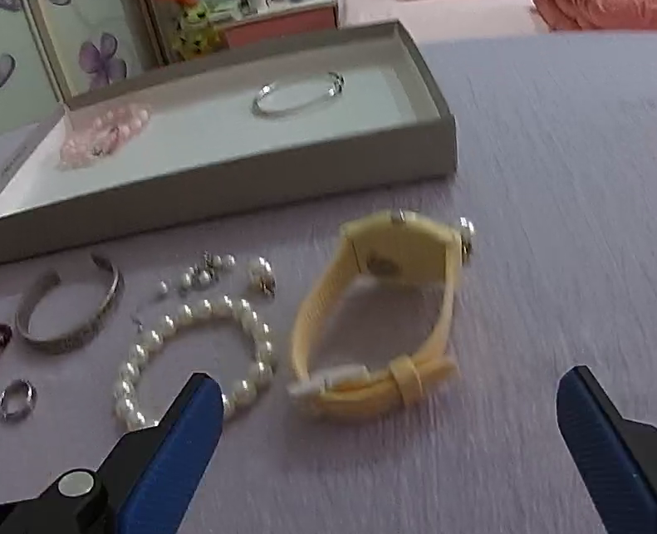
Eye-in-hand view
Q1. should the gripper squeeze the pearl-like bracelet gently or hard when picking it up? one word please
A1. gently

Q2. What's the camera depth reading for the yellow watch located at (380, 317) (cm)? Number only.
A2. 21.3

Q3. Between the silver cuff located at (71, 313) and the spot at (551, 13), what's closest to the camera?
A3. silver cuff located at (71, 313)

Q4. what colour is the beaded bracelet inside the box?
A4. the beaded bracelet in the box is pink.

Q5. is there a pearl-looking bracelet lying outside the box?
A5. yes, on the table

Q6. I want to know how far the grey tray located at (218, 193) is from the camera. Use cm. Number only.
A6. 27.5

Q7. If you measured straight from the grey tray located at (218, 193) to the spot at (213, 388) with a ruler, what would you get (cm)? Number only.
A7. 17.9

